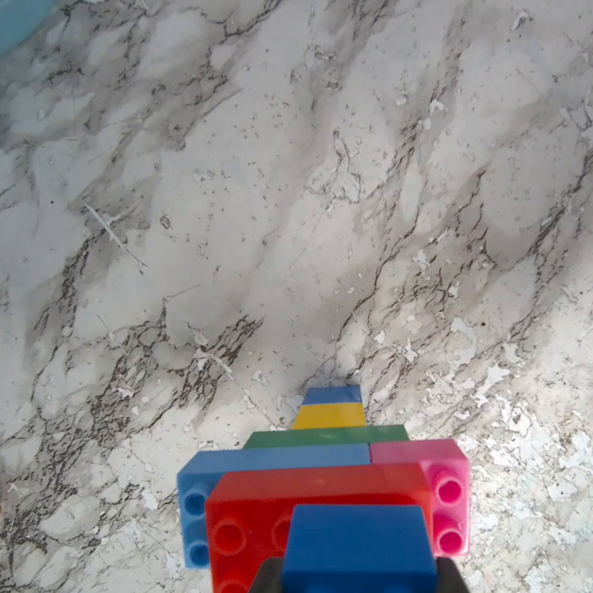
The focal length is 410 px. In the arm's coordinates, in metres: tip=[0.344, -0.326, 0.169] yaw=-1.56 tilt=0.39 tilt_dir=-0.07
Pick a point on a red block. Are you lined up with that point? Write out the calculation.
Red block: pixel (253, 500)
Going straight down, the gripper lands at: (348, 575)
Error right in the picture ≈ -0.023 m
Error up in the picture ≈ 0.014 m
Picture right, in the arm's axes = (cos(yaw), sin(yaw)) = (cos(-1.56), sin(-1.56)) = (0.011, -1.000)
Picture up, in the arm's axes = (-sin(yaw), cos(yaw)) = (1.000, 0.011)
Move = error right · picture right + error up · picture up = -0.023 · (0.011, -1.000) + 0.014 · (1.000, 0.011) = (0.014, 0.023) m
Goal = tip + move = (0.344, -0.326) + (0.014, 0.023) = (0.358, -0.303) m
Distance to move = √(0.014² + 0.023²) = 0.027 m
Lined up (within 0.02 m)? 0.027 ≥ 0.02, so no
